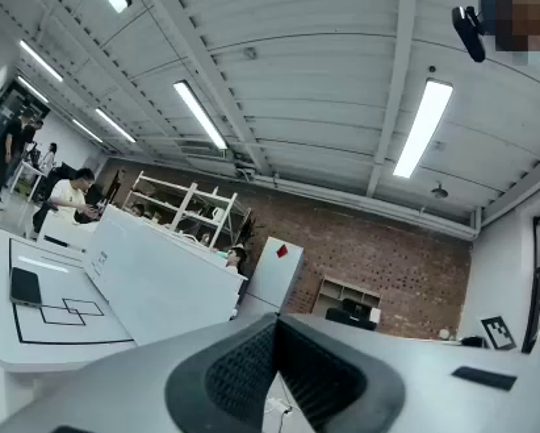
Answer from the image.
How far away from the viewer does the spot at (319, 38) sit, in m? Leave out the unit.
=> 1.310
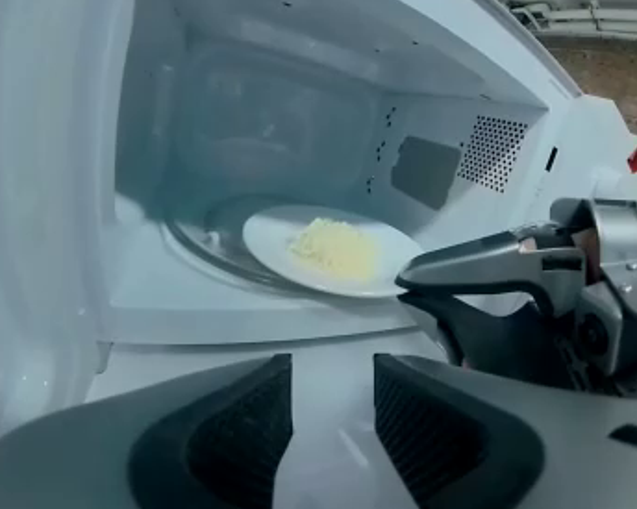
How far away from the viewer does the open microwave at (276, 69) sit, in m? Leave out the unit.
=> 0.300
